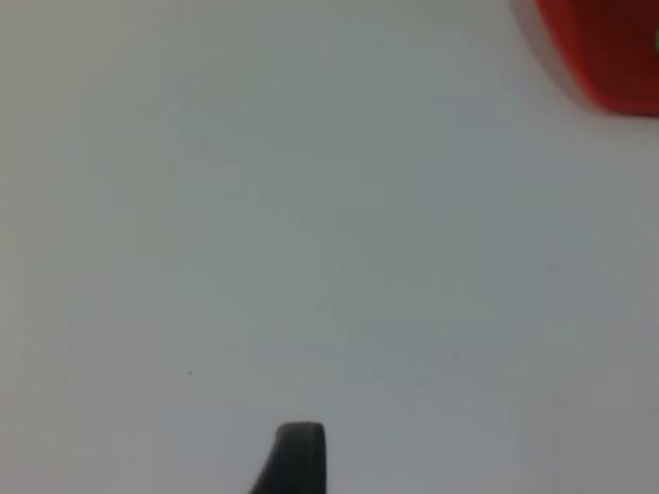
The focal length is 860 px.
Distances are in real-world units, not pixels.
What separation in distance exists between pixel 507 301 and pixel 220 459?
0.602 ft

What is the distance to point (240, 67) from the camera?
611mm

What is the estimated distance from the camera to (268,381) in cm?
44.9

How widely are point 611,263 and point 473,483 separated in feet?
0.556

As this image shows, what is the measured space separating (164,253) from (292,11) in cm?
24.9

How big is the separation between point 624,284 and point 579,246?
3.4 centimetres

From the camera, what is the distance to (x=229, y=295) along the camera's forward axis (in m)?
0.483

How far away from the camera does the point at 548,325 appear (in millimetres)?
482

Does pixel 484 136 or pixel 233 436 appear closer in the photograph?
pixel 233 436

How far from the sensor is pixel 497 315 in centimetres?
48.4

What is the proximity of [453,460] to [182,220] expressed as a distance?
211 millimetres

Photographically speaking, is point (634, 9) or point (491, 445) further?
point (634, 9)

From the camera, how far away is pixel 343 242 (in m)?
0.513

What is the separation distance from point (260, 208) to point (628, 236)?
221 millimetres

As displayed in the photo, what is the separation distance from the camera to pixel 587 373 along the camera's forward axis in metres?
0.464

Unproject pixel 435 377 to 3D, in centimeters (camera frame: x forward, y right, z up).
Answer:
(45.6, 5.5, -6.8)

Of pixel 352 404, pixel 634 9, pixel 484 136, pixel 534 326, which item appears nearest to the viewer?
pixel 352 404

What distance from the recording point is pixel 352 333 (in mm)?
471

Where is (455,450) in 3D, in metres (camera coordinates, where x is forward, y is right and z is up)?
(0.430, 0.062, -0.100)

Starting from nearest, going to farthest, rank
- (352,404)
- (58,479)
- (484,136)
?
(58,479) < (352,404) < (484,136)

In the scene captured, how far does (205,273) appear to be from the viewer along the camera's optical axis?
492 mm

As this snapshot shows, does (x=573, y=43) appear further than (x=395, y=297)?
Yes

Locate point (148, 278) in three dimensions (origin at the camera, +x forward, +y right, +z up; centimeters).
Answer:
(48.7, -10.2, -1.8)
